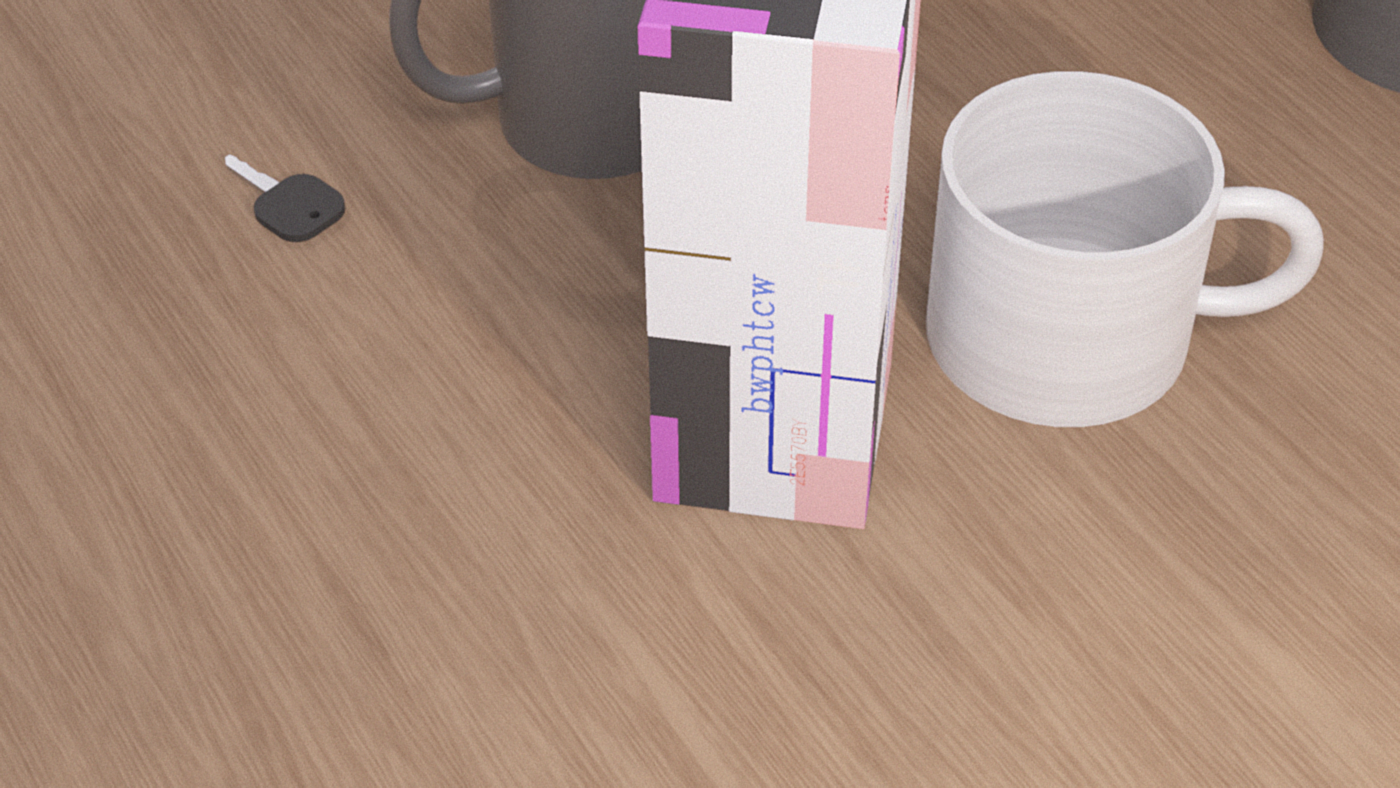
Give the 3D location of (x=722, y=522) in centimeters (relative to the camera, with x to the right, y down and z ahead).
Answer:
(0.7, 4.1, 73.2)

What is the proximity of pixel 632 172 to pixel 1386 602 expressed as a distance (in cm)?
30.5

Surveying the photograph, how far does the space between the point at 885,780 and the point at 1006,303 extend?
158 mm

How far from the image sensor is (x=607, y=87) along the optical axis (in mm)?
809

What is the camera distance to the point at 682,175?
24.87 inches

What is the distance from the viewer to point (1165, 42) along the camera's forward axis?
89.1 centimetres

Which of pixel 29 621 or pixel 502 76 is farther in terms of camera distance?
pixel 502 76

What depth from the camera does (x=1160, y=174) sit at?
2.527 ft

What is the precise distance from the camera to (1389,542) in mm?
725

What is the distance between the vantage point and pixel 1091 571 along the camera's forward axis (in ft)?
2.356

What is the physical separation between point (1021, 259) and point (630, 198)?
6.95 inches

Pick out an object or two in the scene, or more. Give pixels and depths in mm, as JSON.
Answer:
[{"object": "key", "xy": [292, 203], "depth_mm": 827}, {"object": "mug", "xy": [1086, 196], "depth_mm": 796}]

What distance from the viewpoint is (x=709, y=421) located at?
704 millimetres

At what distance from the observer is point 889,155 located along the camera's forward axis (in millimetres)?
614

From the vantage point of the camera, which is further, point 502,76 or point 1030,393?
point 502,76

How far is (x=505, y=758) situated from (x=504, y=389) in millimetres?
145

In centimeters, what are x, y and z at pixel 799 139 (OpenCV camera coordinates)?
(2.6, -6.7, 61.5)

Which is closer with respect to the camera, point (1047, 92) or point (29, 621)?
point (29, 621)
